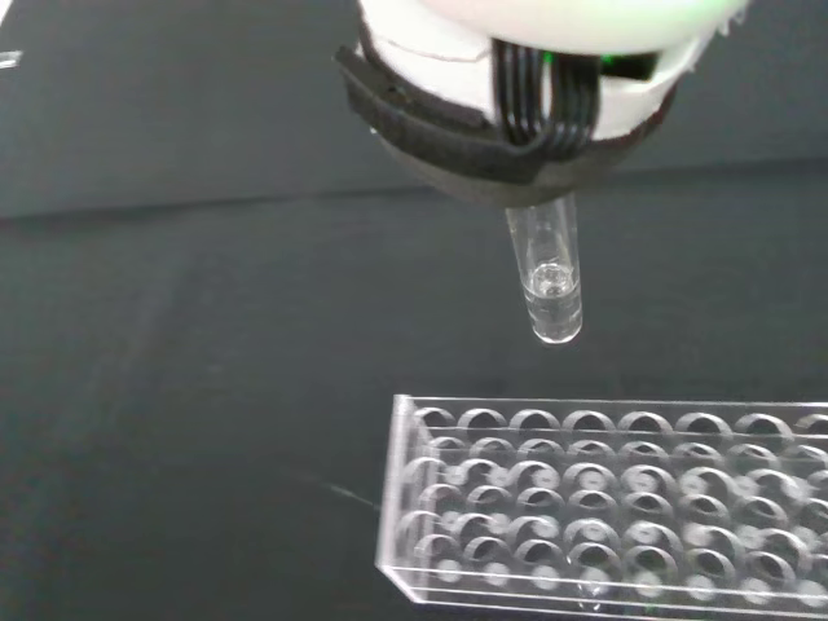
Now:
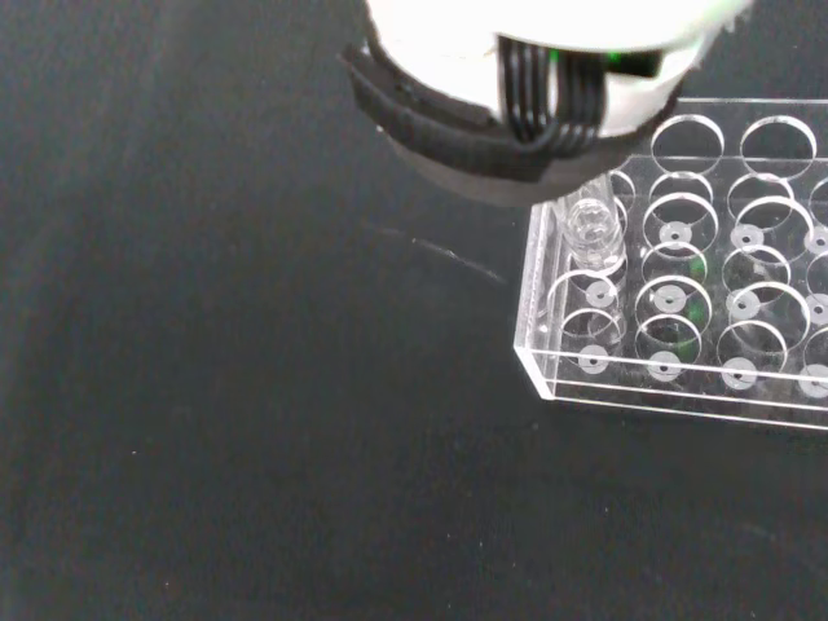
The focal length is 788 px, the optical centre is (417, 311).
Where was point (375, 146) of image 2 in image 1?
[296, 414]
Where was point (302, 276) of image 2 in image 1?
[239, 514]
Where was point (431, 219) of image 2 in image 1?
[335, 468]
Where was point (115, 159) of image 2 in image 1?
[100, 427]
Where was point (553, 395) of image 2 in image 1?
[422, 599]
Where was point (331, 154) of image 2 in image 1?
[264, 421]
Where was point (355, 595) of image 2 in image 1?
out of view
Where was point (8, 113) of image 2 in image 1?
[17, 391]
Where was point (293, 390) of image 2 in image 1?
[230, 604]
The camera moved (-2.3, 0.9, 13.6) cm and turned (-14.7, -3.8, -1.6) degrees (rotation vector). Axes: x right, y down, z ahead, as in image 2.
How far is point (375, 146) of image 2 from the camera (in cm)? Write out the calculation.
In image 1: (296, 414)
Lens distortion: small
Without the rotation = (296, 414) rotated by (14.7, 3.8, 1.6) degrees = (349, 208)
Parallax in y = 208 − 146 = 62 px
Pixels from centre = 208 − 311 = -103 px
Depth = (focal length × move down − pixels from centre × move ahead) ÷ parallax = (788 × 0.9 − (-103) × 13.6) ÷ 62 = (709.2 − (-1400.8)) ÷ 62 = 2110 ÷ 62 = 34.0 cm
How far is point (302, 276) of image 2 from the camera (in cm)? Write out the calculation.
In image 1: (239, 514)
Lens distortion: small
Without the rotation = (239, 514) rotated by (14.7, 3.8, 1.6) degrees = (295, 302)
Parallax in y = 302 − 276 = 26 px
Pixels from centre = 302 − 311 = -9 px
Depth = (focal length × move down − pixels from centre × move ahead) ÷ parallax = (788 × 0.9 − (-9) × 13.6) ÷ 26 = (709.2 − (-122.4)) ÷ 26 = 831.6 ÷ 26 = 32.0 cm
